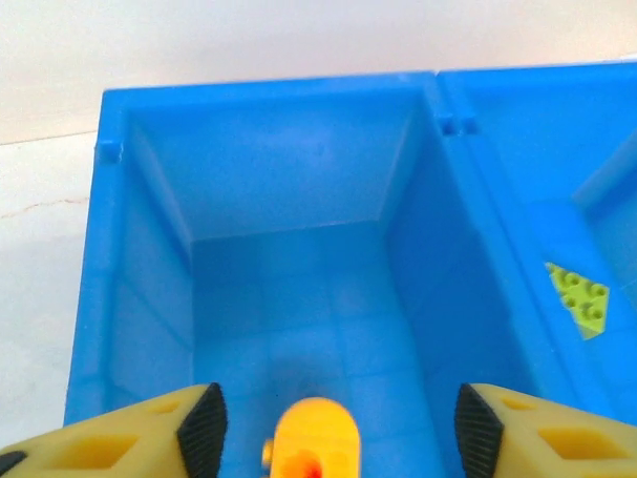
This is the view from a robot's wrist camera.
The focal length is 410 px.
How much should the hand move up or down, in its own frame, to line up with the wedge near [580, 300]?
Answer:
Down: 6.1 centimetres.
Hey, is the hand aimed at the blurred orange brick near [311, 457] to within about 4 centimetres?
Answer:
No.
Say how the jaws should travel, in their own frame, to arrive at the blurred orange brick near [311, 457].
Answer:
Left: 1.2 centimetres, then down: 8.7 centimetres, then forward: 5.4 centimetres.
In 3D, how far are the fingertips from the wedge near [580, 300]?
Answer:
Approximately 21.1 centimetres.
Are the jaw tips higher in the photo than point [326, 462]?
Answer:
Yes.
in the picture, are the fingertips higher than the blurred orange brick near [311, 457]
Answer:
Yes.
